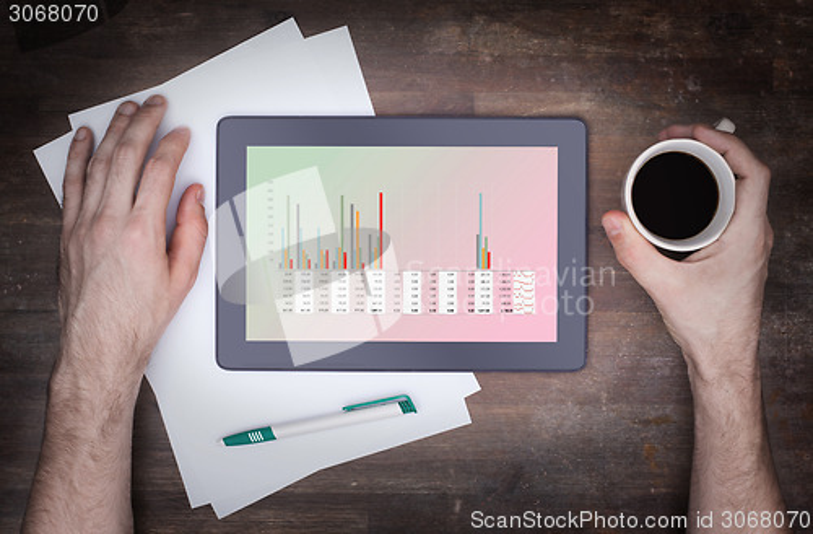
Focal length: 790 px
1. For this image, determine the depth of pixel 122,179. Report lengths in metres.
approximately 0.552 metres
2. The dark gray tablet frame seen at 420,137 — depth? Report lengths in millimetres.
approximately 559 millimetres
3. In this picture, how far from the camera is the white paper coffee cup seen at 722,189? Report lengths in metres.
approximately 0.506 metres
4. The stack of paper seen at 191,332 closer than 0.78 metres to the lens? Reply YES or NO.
YES
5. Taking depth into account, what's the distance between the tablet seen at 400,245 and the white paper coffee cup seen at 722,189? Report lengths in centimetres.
approximately 21.7 centimetres
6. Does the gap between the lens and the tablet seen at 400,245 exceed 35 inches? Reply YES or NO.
NO
